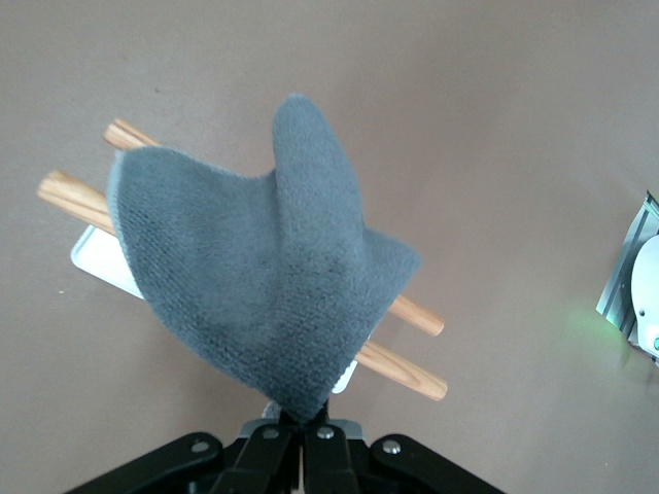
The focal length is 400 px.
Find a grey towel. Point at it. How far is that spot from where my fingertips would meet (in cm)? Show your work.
Where the fingertips would meet: pixel (307, 402), depth ~ 16.4 cm
Grey towel: pixel (264, 270), depth ~ 14.7 cm
Forward = object depth - fingertip depth = 14.7 - 16.4 = -1.7 cm
Right of the fingertips ~ -1.5 cm
Down from the fingertips ~ -5.5 cm
Total distance = sqrt(forward**2 + right**2 + down**2) = sqrt((-1.7)**2 + (-1.5)**2 + (-5.5)**2) = 5.9 cm
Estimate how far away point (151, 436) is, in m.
0.289
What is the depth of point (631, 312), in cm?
51.0
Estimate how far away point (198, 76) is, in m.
0.310
